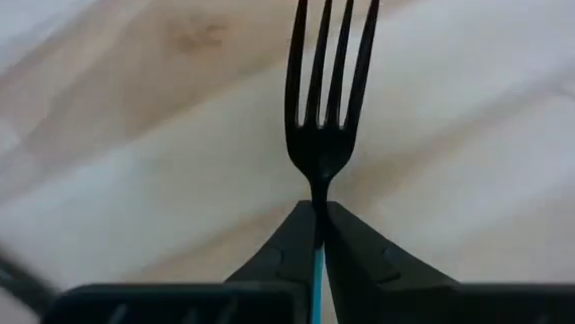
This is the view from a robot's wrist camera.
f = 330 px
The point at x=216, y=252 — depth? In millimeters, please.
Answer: 133 mm or so.
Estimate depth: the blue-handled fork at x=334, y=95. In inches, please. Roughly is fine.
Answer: Depth: 4 in.
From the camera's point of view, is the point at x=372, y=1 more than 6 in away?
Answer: No.
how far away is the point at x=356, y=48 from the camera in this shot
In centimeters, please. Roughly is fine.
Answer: The point at x=356, y=48 sits about 11 cm away.
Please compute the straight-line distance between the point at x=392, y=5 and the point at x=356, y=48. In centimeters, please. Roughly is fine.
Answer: 2 cm
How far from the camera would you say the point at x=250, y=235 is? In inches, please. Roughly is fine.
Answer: Roughly 5 in.
